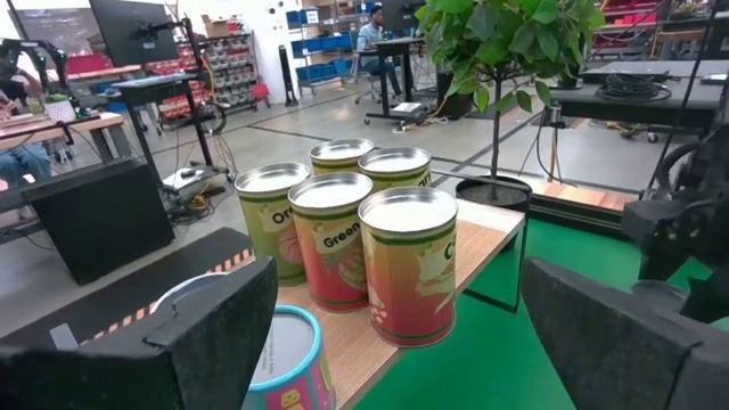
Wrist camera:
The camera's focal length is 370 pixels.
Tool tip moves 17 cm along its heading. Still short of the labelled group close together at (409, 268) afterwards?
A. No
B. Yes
A. No
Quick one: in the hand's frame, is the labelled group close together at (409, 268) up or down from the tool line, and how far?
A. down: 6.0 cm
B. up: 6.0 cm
A. down: 6.0 cm
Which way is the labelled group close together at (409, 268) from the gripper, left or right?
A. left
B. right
B. right
